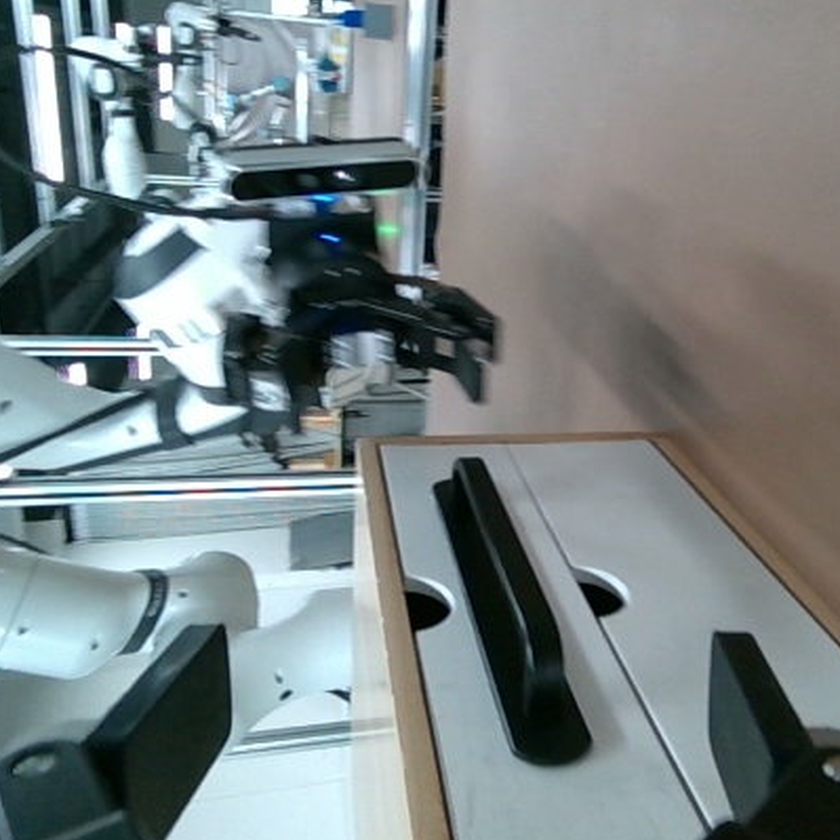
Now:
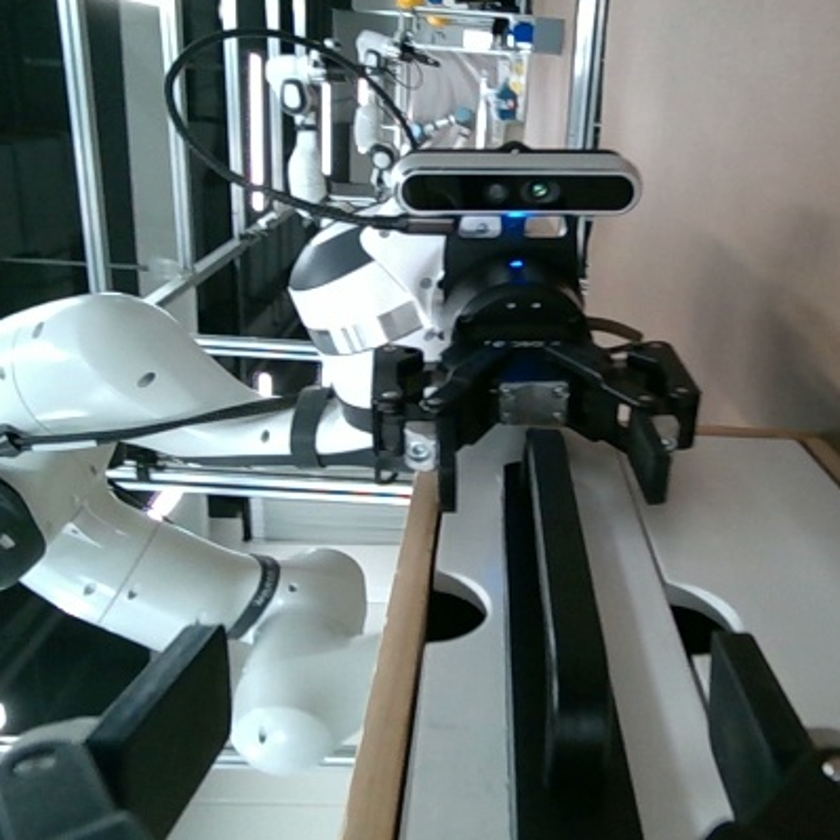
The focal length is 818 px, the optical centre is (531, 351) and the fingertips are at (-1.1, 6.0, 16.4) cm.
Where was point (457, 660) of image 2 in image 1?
[441, 640]
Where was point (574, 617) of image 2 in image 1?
[532, 603]
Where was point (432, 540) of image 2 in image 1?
[395, 552]
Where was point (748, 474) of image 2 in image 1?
[614, 472]
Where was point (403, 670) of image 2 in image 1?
[406, 652]
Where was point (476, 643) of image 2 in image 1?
[450, 627]
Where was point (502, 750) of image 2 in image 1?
[489, 695]
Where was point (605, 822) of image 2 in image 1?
[564, 727]
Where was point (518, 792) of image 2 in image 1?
[508, 720]
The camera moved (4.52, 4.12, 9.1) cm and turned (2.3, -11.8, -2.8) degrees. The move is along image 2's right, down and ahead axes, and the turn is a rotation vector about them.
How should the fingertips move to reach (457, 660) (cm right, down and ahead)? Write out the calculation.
In image 1: (441, 640)
Lens distortion: small
Without the rotation = (441, 640) rotated by (-2.3, 11.8, 2.8) degrees = (595, 676)
Parallax in x = 595 − 457 = 138 px
Pixels from centre = 595 − 531 = 64 px
Depth = (focal length × move right − pixels from centre × move ahead) ÷ parallax = (818 × 4.52 − 64 × 9.1) ÷ 138 = (3697.36 − 582.4) ÷ 138 = 3114.96 ÷ 138 = 22.6 cm
Right of the camera = (x − centre x) × depth ÷ focal length = (457 − 531) × 22.6 ÷ 818 = -2.0 cm
Down from the camera = (y − centre y) × depth ÷ focal length = (660 − 351) × 22.6 ÷ 818 = 8.5 cm
Offset = (right, down, depth) − fingertips = (-2.0, 8.5, 22.6) − (-1.1, 6.0, 16.4) = (-0.9, 2.5, 6.2) cm
Would the fingertips close on that exact spot? no
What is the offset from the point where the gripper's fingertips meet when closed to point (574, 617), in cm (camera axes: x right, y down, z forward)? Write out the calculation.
In image 1: (532, 603)
Lens distortion: small
Without the rotation = (532, 603) rotated by (-2.3, 11.8, 2.8) degrees = (690, 649)
Parallax in x = 690 − 574 = 116 px
Pixels from centre = 690 − 531 = 159 px
Depth = (focal length × move right − pixels from centre × move ahead) ÷ parallax = (818 × 4.52 − 159 × 9.1) ÷ 116 = (3697.36 − 1446.9) ÷ 116 = 2250.46 ÷ 116 = 19.4 cm
Right of the camera = (x − centre x) × depth ÷ focal length = (574 − 531) × 19.4 ÷ 818 = 1.0 cm
Down from the camera = (y − centre y) × depth ÷ focal length = (617 − 351) × 19.4 ÷ 818 = 6.3 cm
Offset = (right, down, depth) − fingertips = (1.0, 6.3, 19.4) − (-1.1, 6.0, 16.4) = (2.1, 0.3, 3.0) cm
Would the fingertips close on that exact spot? no
